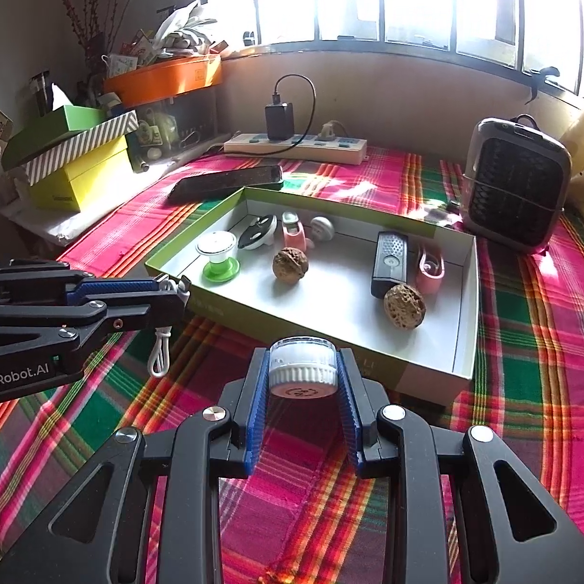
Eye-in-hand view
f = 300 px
The small white jar — depth?
A) 180 mm
B) 103 mm
Answer: B
teleop here, will the small white jar fit between the pads at 11 mm open?
A) No
B) Yes
Answer: A
